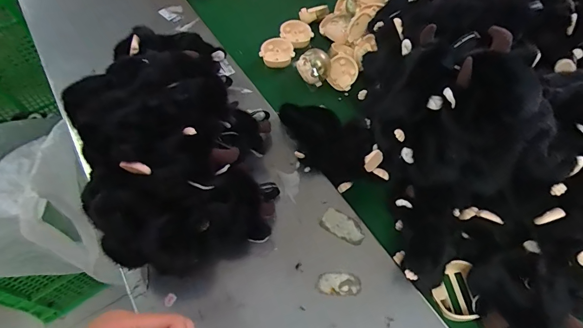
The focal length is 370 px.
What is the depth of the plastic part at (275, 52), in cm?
57.2
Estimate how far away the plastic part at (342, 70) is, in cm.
53.6
